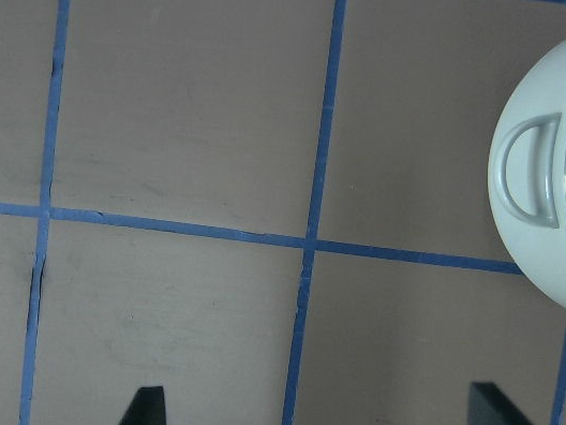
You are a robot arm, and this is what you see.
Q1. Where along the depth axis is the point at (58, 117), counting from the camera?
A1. 43.6 cm.

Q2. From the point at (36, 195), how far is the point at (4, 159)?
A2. 4.3 cm.

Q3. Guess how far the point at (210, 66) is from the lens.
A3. 43.2 cm.

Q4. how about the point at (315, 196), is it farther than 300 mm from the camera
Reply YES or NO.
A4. YES.

